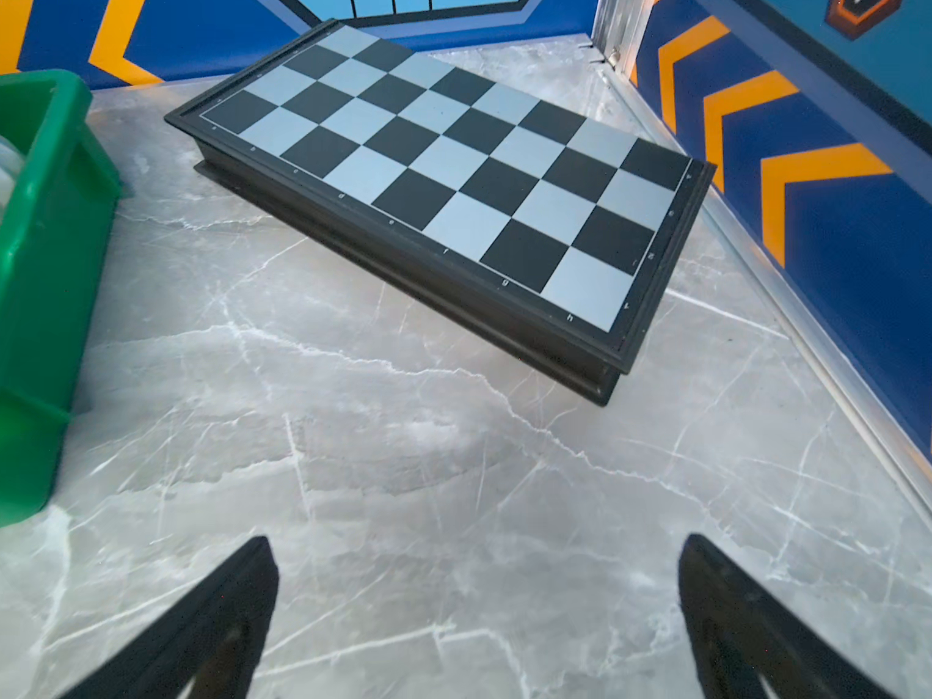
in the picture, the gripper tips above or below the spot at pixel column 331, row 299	below
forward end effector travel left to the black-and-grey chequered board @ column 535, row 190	18 centimeters
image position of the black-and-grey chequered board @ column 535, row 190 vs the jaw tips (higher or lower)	higher
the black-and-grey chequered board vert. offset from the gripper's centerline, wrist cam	5 centimeters up
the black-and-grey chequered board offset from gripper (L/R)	3 centimeters right
